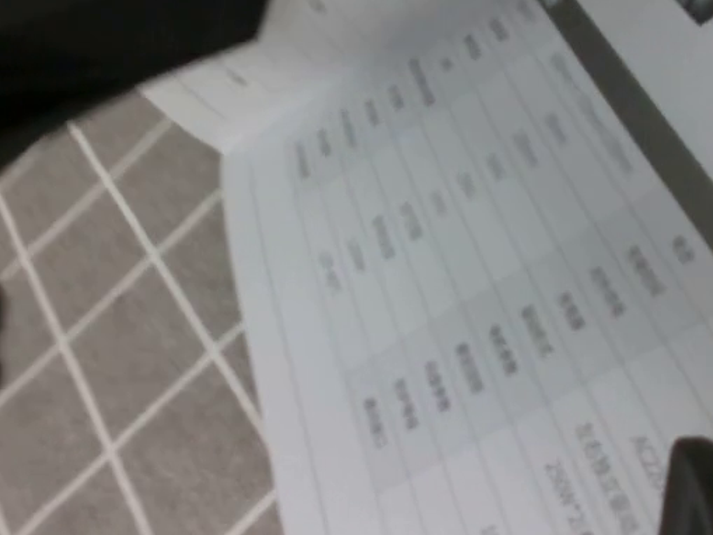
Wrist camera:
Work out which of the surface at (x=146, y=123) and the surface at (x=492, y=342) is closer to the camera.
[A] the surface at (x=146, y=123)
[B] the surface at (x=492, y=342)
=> B
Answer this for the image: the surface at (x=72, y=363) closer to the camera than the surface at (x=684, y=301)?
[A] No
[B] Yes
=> A
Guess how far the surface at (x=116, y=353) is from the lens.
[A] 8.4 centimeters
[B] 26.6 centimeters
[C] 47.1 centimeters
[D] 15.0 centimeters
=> B
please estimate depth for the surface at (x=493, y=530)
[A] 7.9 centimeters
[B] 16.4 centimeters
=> B
